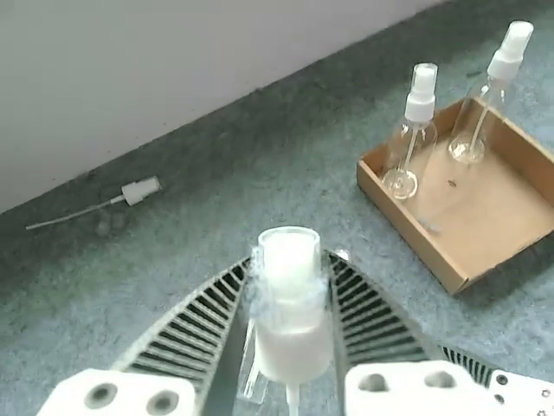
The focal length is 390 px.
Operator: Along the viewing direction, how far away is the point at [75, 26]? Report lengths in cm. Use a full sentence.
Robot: The point at [75, 26] has a depth from the camera of 36.3 centimeters.
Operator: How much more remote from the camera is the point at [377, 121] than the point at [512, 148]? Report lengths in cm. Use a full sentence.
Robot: Compared with the point at [512, 148], the point at [377, 121] is farther from the lens by 7.2 centimeters.
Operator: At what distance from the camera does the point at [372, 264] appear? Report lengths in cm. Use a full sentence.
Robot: The point at [372, 264] has a depth from the camera of 38.7 centimeters.
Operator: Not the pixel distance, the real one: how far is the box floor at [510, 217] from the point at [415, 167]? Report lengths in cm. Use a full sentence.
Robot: The straight-line distance between the box floor at [510, 217] and the point at [415, 167] is 10.6 centimeters.
